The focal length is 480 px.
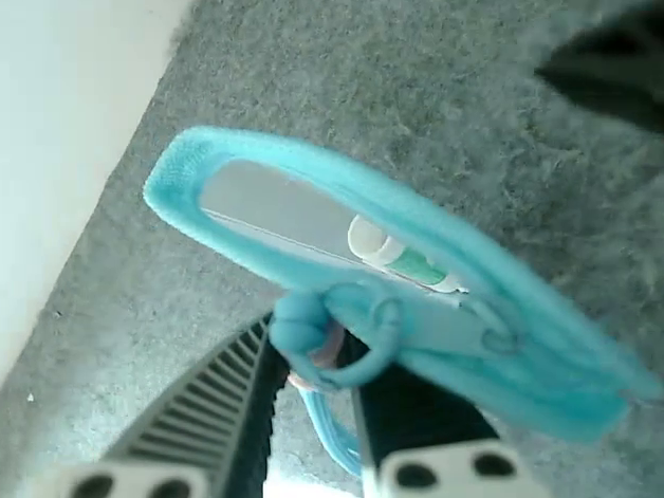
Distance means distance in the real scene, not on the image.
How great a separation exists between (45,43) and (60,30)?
0.015 meters

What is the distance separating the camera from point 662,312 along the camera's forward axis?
251 millimetres

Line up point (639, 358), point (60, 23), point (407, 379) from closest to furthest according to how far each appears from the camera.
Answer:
point (407, 379) < point (639, 358) < point (60, 23)

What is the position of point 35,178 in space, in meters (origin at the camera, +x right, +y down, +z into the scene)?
(-0.260, -0.062, 0.421)

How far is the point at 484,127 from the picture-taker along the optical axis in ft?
0.944

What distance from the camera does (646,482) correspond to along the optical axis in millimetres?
255

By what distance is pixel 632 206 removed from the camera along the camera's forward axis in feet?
0.839

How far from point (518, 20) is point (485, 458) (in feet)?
0.901

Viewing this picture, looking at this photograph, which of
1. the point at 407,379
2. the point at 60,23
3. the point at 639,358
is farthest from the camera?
the point at 60,23

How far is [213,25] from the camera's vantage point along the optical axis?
381 millimetres

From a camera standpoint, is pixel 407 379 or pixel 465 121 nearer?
pixel 407 379

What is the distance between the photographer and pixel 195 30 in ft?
1.280

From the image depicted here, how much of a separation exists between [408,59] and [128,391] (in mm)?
359

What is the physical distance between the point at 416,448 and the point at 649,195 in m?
0.239

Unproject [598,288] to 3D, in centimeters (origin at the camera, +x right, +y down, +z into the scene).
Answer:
(14.6, 2.1, 26.3)

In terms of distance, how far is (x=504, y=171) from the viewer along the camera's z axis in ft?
0.931

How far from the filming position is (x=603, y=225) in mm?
262

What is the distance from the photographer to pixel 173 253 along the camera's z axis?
403 mm

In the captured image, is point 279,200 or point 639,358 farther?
point 279,200

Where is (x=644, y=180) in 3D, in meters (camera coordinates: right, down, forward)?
(0.165, -0.036, 0.253)

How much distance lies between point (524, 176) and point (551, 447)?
15.7 cm

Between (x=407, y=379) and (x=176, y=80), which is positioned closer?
(x=407, y=379)

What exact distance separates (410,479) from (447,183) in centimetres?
24.6
